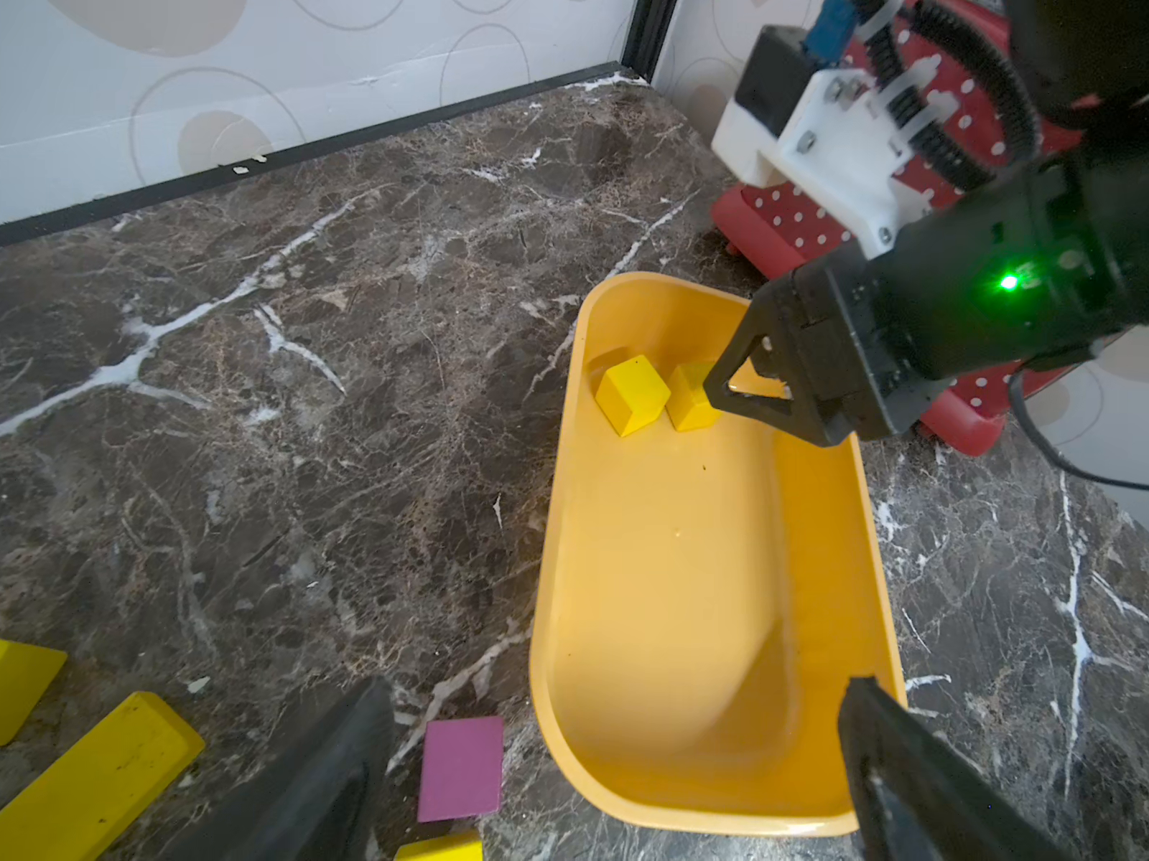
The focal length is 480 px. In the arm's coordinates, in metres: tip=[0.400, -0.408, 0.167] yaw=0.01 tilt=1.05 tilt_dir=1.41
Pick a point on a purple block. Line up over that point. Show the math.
Purple block: pixel (462, 767)
Going straight down, the gripper lands at: (546, 722)
Offset right in the image ~ -0.025 m
Offset up in the image ~ -0.013 m
Image right, in the arm's axes = (cos(yaw), sin(yaw)) = (cos(0.01), sin(0.01)) = (1.000, 0.010)
Image up, in the arm's axes = (-sin(yaw), cos(yaw)) = (-0.010, 1.000)
Move = offset right * image right + offset up * image up = -0.025 * (1.000, 0.010) + (-0.013) * (-0.010, 1.000) = (-0.025, -0.013) m
Goal = tip + move = (0.400, -0.408) + (-0.025, -0.013) = (0.375, -0.421) m
Length of the move = sqrt((-0.025)**2 + (-0.013)**2) = 0.028 m
Lined up before the move (within 0.02 m)? 0.028 >= 0.02, so no
